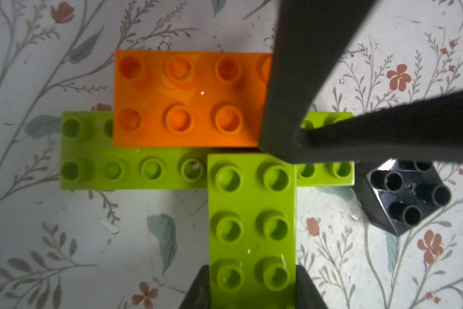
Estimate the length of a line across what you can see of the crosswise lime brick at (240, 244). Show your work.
True size ≈ 3.0 cm
Endpoints: (209, 245), (295, 244)
Size in pixels = √((295 − 209)² + (245 − 244)²) = 86 px
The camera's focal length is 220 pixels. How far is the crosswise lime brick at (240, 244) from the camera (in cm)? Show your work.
Distance from the camera = focal length × true size / size in pixels = 220 × 3.0 / 86 = 7.7 cm
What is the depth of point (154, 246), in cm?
10.5
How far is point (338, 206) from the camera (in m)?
0.11
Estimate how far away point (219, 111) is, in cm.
6.8
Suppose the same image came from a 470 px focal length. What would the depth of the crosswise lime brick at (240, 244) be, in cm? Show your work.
Distance from the camera = focal length × true size / size in pixels = 470 × 3.0 / 86 = 16.4 cm
